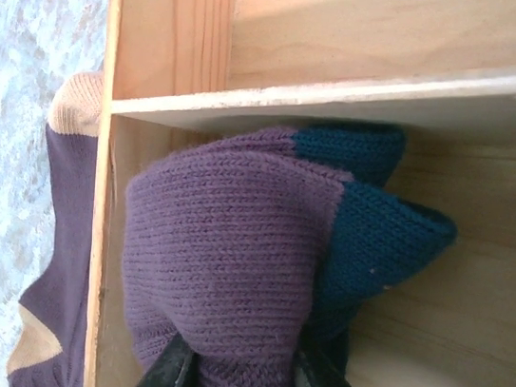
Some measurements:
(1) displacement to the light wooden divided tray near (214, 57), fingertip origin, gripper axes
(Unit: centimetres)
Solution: 1.0 cm left / 6.2 cm up / 6.7 cm forward
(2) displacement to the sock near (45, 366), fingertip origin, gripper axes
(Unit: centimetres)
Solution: 10.7 cm left / 9.6 cm down / 7.2 cm forward
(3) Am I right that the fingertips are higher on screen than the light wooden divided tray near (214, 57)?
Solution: no
